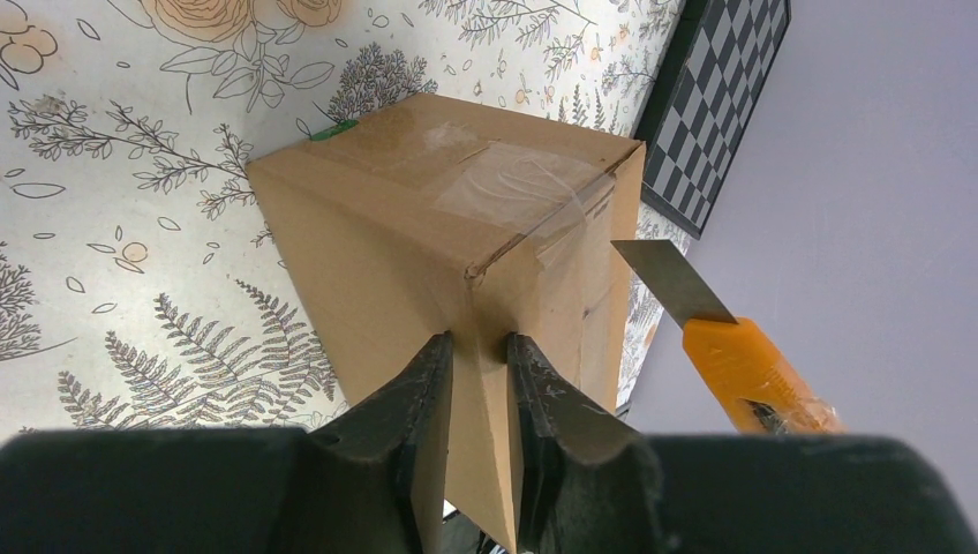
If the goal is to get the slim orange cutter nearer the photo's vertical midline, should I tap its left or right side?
right

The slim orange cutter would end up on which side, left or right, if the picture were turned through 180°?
left

